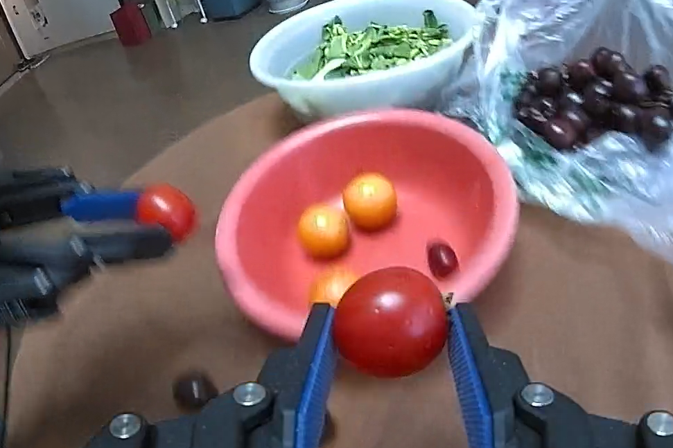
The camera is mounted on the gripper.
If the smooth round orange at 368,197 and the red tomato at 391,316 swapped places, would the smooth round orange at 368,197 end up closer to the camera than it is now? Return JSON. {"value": "yes"}
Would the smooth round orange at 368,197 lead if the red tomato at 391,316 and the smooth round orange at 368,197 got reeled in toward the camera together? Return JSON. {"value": "no"}
